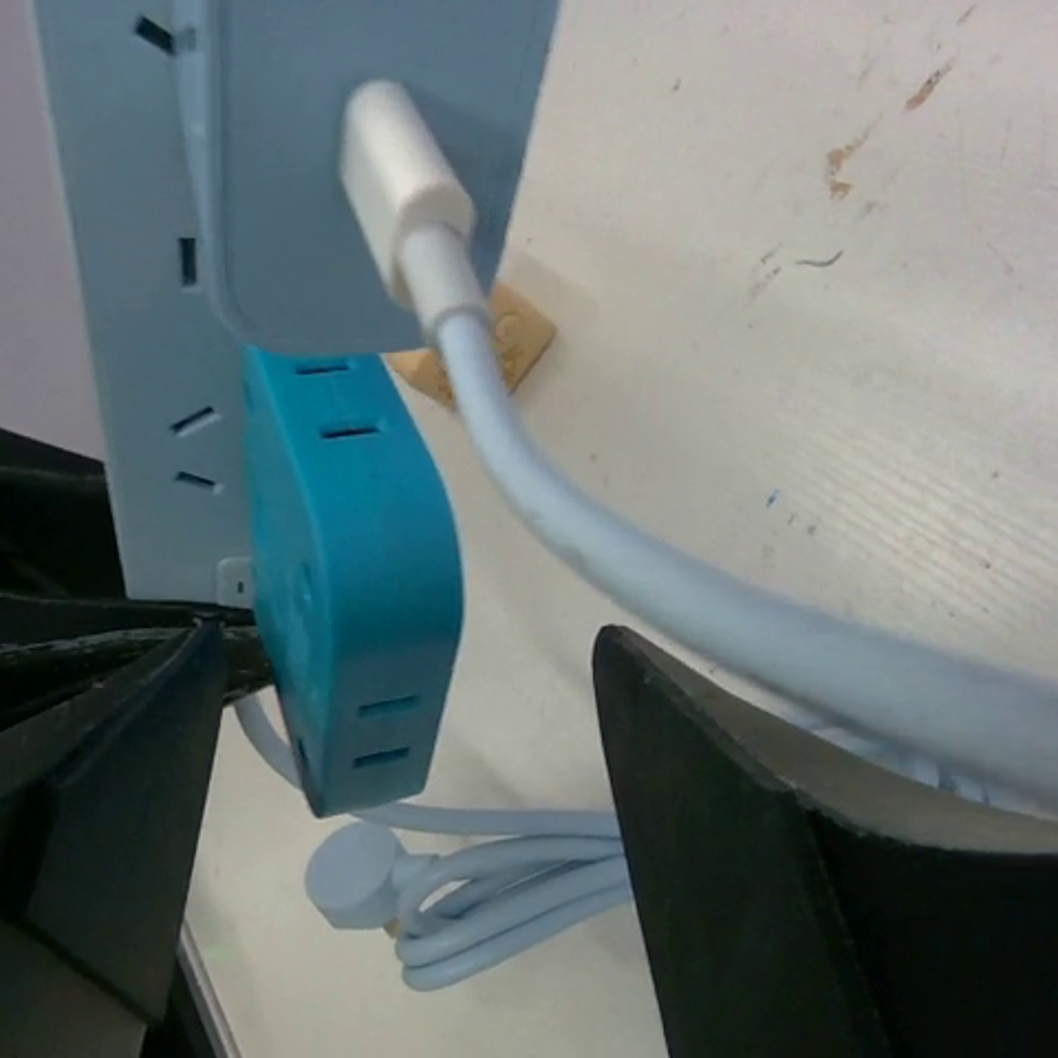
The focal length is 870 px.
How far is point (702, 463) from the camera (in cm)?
32.5
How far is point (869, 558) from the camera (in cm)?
27.7
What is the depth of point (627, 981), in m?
0.30
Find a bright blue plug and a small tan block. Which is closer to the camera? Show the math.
Bright blue plug: pixel (358, 567), depth ≈ 9.3 cm
Small tan block: pixel (523, 331), depth ≈ 37.5 cm
Comparison: 9.3 < 37.5
Closer to the camera: bright blue plug
